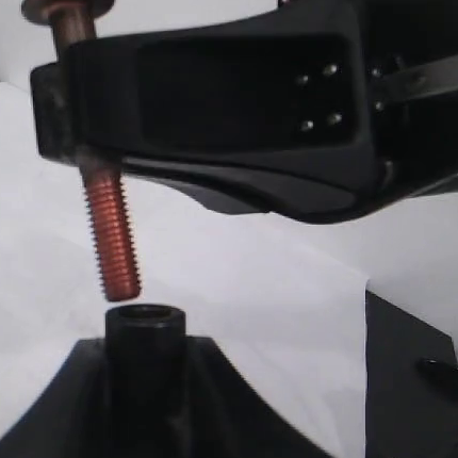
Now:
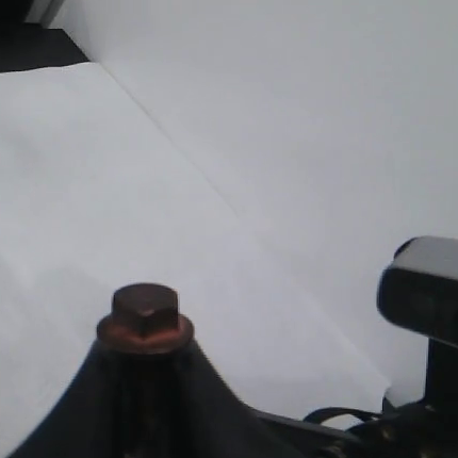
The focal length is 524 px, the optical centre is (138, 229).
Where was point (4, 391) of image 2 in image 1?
out of view
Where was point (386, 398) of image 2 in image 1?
[371, 292]
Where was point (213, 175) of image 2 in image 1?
hidden
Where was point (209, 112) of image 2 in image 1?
hidden
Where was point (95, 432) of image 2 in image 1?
on the gripper
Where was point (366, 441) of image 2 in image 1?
moved
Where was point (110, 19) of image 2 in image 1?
[1, 39]
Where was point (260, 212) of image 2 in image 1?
hidden
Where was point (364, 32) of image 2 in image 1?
out of view
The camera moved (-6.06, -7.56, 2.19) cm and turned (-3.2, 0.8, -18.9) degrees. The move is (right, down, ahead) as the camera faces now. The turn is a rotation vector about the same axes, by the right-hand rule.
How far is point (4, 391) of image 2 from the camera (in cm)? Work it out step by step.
In image 1: out of view, so can't triangulate
Depth by eye ≈ 35.6 cm
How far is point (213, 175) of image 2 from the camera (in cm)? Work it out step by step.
In image 1: hidden, so can't triangulate
Depth by eye ≈ 68.0 cm
